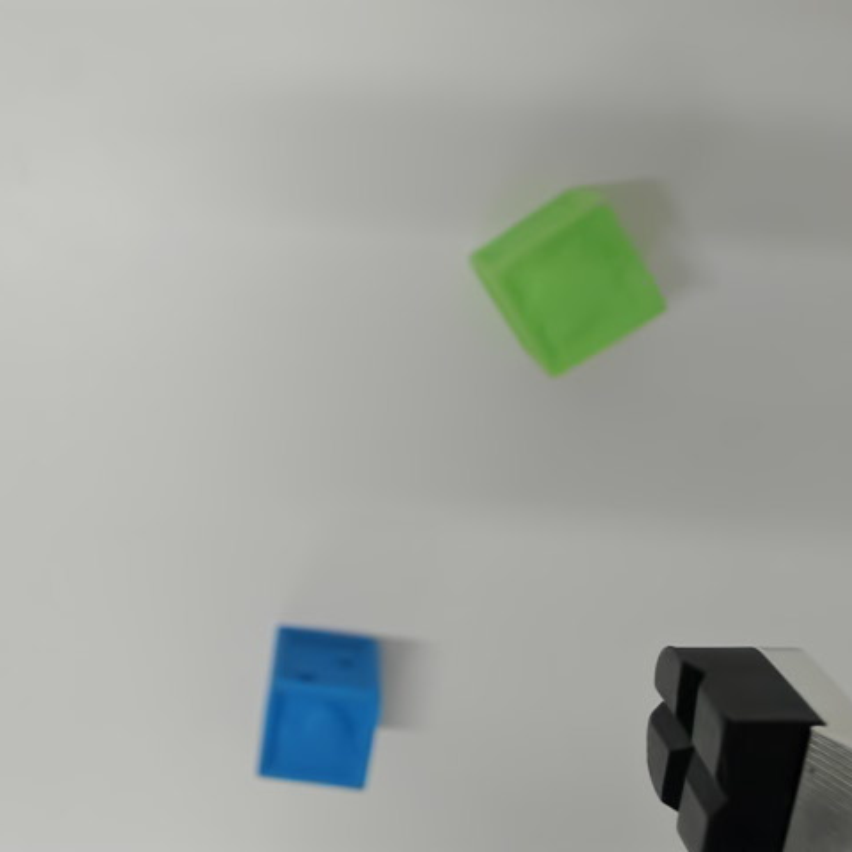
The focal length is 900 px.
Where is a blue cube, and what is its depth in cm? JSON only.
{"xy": [323, 705], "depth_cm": 43.6}
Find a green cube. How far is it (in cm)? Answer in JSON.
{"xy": [567, 283], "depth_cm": 37.4}
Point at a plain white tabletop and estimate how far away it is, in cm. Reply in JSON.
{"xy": [89, 354], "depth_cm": 43.6}
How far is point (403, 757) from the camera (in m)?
0.498
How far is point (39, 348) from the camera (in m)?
0.436
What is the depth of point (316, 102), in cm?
40.2
